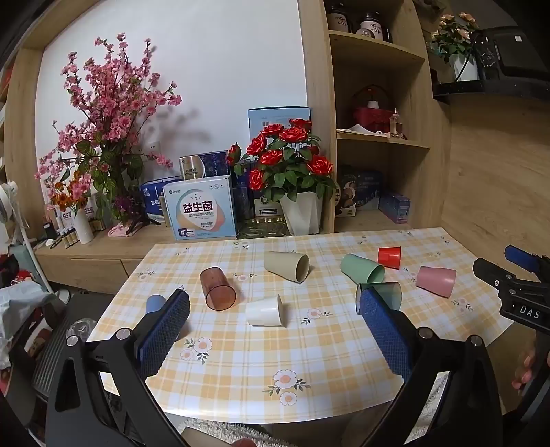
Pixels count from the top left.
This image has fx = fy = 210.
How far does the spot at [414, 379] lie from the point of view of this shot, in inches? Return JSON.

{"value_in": 1.8}

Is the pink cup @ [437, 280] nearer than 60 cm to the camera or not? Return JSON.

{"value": true}

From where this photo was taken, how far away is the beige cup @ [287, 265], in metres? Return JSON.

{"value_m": 0.501}

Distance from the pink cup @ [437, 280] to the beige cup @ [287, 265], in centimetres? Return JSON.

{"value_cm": 38.1}

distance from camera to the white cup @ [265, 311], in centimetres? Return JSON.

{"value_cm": 37.3}

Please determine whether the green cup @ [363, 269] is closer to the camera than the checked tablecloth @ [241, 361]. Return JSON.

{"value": false}

